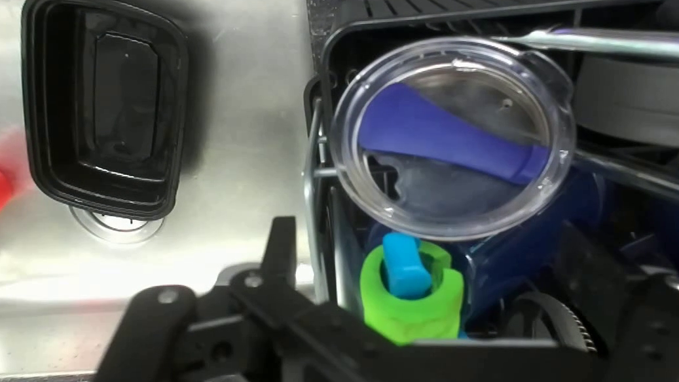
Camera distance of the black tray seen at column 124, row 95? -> 510 millimeters.
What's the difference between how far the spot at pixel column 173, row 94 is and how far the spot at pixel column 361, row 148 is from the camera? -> 313 millimeters.
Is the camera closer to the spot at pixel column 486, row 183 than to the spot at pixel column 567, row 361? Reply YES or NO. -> NO.
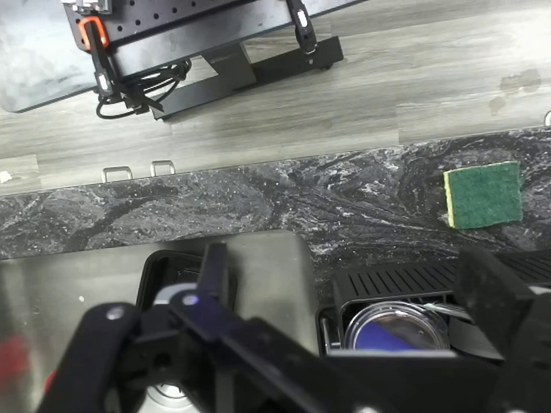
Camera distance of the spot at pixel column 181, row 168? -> 1474 millimeters.
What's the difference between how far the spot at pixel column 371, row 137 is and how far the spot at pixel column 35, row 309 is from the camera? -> 682 millimeters.
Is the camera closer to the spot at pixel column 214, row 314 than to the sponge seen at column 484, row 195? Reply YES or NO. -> YES.
